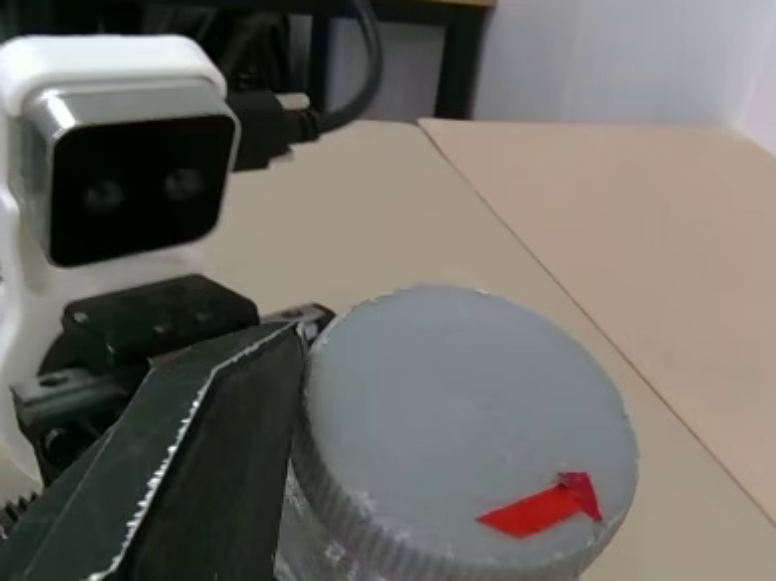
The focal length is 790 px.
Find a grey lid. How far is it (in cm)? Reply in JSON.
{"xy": [451, 403], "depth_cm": 10.2}
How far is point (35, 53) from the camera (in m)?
0.158
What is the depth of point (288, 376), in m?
0.091
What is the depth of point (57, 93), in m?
0.154
